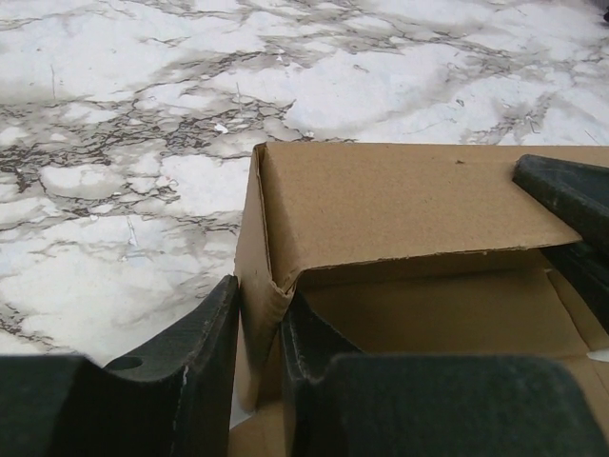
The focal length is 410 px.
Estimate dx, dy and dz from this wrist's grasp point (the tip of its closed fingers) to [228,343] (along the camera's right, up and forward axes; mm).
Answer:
(-4, -11, -38)

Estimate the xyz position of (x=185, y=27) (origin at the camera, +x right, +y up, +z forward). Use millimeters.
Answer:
(-85, 143, 289)

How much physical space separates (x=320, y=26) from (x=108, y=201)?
22.6 cm

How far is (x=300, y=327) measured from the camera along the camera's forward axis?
0.095m

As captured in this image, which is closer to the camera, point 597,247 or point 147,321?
point 597,247

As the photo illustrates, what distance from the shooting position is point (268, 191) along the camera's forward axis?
0.375ft

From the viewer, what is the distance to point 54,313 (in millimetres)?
164

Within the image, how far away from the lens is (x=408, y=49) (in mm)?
342

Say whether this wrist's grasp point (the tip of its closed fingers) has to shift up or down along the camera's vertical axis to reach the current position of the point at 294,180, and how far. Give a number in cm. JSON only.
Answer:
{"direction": "up", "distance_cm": 3.3}

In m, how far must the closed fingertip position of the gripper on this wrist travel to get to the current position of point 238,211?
0.074

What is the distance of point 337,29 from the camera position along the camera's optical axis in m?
0.333

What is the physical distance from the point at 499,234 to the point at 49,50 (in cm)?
27.2

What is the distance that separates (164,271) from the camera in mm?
186

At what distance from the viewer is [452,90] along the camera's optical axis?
1.060 feet

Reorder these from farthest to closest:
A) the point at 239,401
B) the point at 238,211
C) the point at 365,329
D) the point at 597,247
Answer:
the point at 238,211
the point at 365,329
the point at 239,401
the point at 597,247

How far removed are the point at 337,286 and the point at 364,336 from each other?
27 millimetres

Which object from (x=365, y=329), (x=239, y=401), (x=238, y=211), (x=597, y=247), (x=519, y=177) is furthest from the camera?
(x=238, y=211)

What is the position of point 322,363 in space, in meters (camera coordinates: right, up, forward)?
(0.003, -0.024, 0.074)

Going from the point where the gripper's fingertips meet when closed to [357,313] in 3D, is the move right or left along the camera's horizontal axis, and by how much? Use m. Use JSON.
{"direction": "right", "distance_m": 0.041}

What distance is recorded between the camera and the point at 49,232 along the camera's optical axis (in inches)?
7.16

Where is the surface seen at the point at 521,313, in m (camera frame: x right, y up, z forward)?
(0.110, -0.043, 0.215)

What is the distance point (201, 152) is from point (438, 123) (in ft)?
0.552

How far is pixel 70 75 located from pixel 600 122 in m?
0.395

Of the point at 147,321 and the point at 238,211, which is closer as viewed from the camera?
the point at 147,321

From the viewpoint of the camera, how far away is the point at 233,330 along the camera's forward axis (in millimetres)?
120

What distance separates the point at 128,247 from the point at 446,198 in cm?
14.2

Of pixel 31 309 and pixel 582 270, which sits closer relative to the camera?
pixel 582 270
